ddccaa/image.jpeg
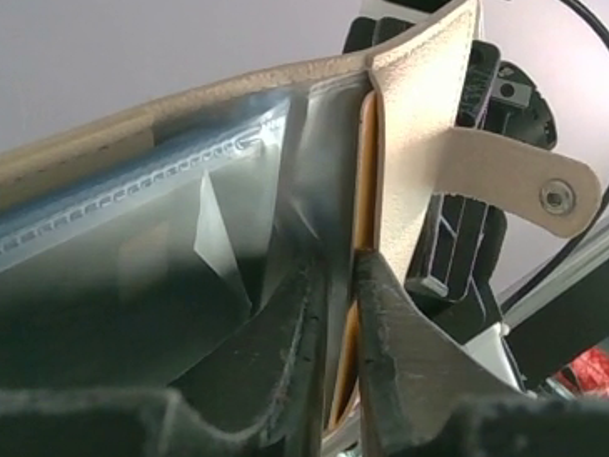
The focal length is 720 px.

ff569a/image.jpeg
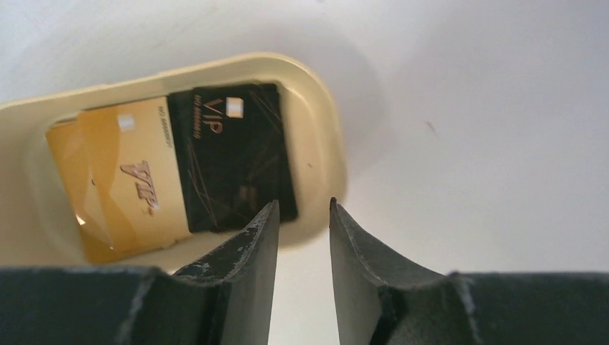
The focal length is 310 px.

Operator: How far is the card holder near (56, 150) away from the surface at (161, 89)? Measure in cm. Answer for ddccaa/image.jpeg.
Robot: about 60.6 cm
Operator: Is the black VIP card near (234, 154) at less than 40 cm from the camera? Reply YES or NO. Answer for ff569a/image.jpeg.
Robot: YES
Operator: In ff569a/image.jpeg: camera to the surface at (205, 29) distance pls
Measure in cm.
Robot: about 19.0 cm
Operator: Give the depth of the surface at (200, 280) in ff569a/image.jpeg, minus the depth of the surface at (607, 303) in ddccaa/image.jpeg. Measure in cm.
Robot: -96.1 cm
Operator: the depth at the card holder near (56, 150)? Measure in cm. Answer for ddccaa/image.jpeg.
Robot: about 9.5 cm
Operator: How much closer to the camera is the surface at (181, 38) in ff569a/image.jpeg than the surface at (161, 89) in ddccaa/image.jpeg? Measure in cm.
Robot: 49.0 cm
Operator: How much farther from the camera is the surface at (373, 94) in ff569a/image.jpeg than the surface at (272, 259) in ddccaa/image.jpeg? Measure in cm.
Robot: 6.6 cm
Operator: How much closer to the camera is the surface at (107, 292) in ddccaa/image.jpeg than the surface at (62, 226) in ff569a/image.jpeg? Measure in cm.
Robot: 7.8 cm
